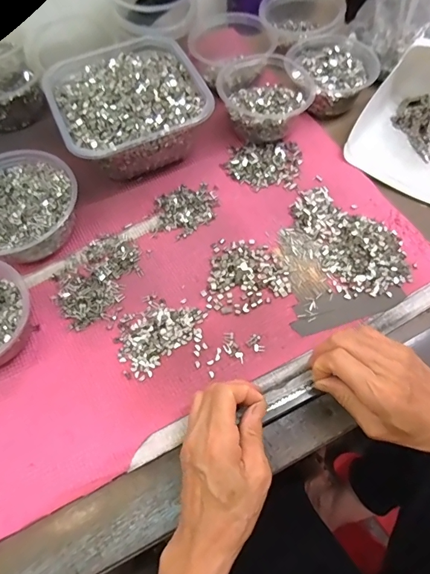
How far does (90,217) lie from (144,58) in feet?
0.679

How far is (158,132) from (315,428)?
0.342m

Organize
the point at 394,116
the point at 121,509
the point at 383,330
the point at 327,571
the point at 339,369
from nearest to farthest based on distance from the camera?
the point at 339,369, the point at 121,509, the point at 383,330, the point at 327,571, the point at 394,116

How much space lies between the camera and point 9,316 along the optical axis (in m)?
0.370

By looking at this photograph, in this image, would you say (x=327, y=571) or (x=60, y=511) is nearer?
(x=60, y=511)

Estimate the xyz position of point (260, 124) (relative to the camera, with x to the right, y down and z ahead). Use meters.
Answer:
(0.054, -0.194, 0.476)

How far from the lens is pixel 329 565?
46.6cm

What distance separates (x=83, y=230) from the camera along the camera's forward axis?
18.48 inches

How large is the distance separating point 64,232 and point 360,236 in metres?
0.322

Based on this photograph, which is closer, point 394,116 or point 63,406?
point 63,406

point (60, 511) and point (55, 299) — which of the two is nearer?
point (60, 511)

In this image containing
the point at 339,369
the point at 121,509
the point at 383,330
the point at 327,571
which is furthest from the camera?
the point at 327,571

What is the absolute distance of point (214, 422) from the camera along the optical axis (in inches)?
11.91

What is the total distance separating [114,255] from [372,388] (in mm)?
294

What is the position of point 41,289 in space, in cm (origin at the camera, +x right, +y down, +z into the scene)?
(-18.9, 0.2, 43.5)

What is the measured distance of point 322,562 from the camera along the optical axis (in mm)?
466

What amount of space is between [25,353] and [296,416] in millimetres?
274

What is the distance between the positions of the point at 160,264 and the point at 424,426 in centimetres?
29.3

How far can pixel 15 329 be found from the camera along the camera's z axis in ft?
1.186

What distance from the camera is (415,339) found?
40.6 cm

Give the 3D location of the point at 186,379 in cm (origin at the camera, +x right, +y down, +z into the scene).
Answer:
(-2.8, 8.9, 38.6)

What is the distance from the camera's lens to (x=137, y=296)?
1.402ft

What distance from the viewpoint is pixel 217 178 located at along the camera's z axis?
1.628ft
